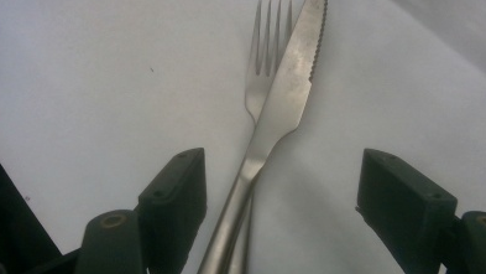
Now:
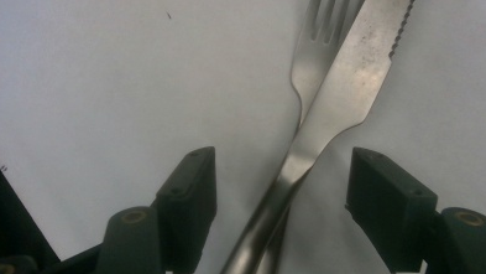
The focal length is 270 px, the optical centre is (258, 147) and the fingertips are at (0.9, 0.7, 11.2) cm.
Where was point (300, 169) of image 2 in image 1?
[255, 169]
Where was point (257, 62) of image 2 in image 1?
[219, 95]
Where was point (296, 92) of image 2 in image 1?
[250, 114]
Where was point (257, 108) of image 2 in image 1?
[222, 129]
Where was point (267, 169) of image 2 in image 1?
[232, 173]
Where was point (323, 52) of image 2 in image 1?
[266, 83]
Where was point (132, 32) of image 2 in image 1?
[124, 84]
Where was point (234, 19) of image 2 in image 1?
[200, 67]
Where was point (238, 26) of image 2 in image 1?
[203, 72]
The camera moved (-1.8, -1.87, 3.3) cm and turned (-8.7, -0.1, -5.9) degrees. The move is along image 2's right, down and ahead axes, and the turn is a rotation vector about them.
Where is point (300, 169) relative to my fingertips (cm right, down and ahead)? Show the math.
Match in image 1: (255, 169)
Lens distortion: small
Corrected for the turn = (255, 169) rotated by (8.7, 0.1, 5.9) degrees = (255, 128)
Disparity in x = 255 − 300 = -45 px
Pixels from centre = 255 − 258 = -3 px
Depth = (focal length × move right − pixels from centre × move ahead) / disparity = (270 × (-1.8) − (-3) × 3.3) / (-45) = (-486 − (-9.9)) / (-45) = -476.1 / (-45) = 10.6 cm
Right of the camera = (x − centre x) × depth / focal length = (300 − 258) × 10.6 / 270 = 1.6 cm
Down from the camera = (y − centre y) × depth / focal length = (169 − 147) × 10.6 / 270 = 0.9 cm
From the fingertips = (right, down, depth) − fingertips = (1.6, 0.9, 10.6) − (0.9, 0.7, 11.2) = (0.7, 0.2, -0.6) cm
Is that point where the fingertips would close? yes
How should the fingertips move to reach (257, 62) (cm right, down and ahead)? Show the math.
Match in image 1: (219, 95)
Lens distortion: small
Corrected for the turn = (219, 95) rotated by (8.7, 0.1, 5.9) degrees = (226, 47)
Disparity in x = 226 − 257 = -31 px
Pixels from centre = 226 − 258 = -32 px
Depth = (focal length × move right − pixels from centre × move ahead) / disparity = (270 × (-1.8) − (-32) × 3.3) / (-31) = (-486 − (-105.6)) / (-31) = -380.4 / (-31) = 12.3 cm
Right of the camera = (x − centre x) × depth / focal length = (257 − 258) × 12.3 / 270 = 0.0 cm
Down from the camera = (y − centre y) × depth / focal length = (62 − 147) × 12.3 / 270 = -3.9 cm
From the fingertips = (right, down, depth) − fingertips = (0.0, -3.9, 12.3) − (0.9, 0.7, 11.2) = (-0.9, -4.6, 1.1) cm
Is that point where the fingertips would close? no
